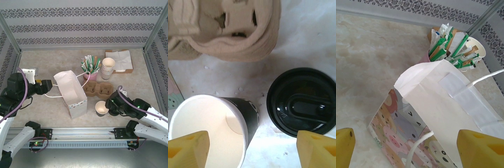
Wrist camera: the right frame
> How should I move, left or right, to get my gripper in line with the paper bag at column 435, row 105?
Right
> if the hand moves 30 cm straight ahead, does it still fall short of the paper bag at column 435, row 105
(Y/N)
N
